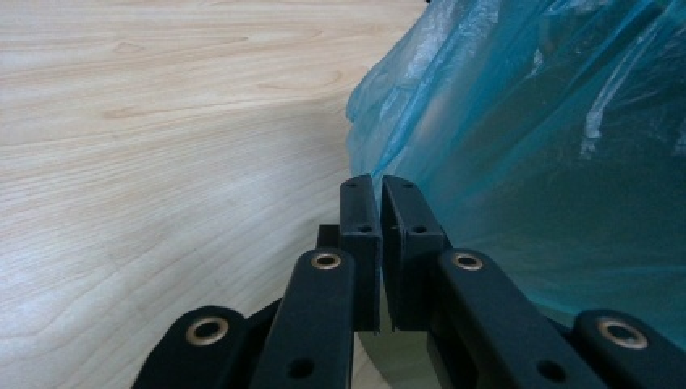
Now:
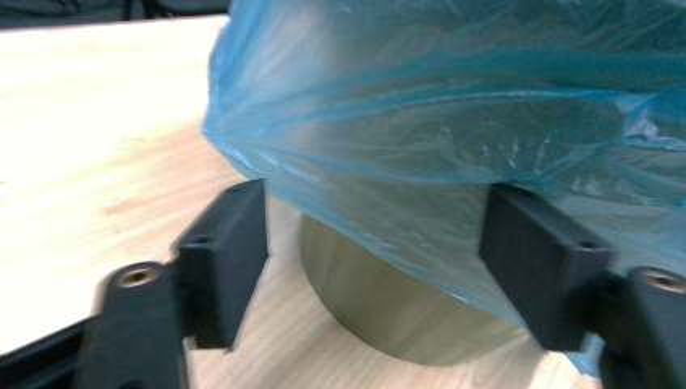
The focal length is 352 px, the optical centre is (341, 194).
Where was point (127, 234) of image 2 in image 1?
[124, 141]
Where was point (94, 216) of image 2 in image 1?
[91, 117]
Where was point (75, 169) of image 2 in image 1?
[70, 64]
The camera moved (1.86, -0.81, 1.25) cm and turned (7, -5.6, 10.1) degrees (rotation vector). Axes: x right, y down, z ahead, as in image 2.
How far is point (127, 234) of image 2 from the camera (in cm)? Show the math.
Match in image 1: (124, 141)
Lens distortion: small
Corrected for the turn = (124, 141) rotated by (-7, 5.6, -10.1) degrees = (168, 219)
Parallax in x = 168 − 127 = 41 px
Pixels from centre = 168 − 341 = -173 px
Depth = (focal length × move right − pixels from centre × move ahead) / parallax = (352 × 1.86 − (-173) × 1.25) / 41 = (654.72 − (-216.25)) / 41 = 870.97 / 41 = 21.2 cm
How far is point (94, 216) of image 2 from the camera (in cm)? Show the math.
Match in image 1: (91, 117)
Lens distortion: small
Corrected for the turn = (91, 117) rotated by (-7, 5.6, -10.1) degrees = (137, 203)
Parallax in x = 137 − 94 = 43 px
Pixels from centre = 137 − 341 = -204 px
Depth = (focal length × move right − pixels from centre × move ahead) / parallax = (352 × 1.86 − (-204) × 1.25) / 43 = (654.72 − (-255)) / 43 = 909.72 / 43 = 21.2 cm
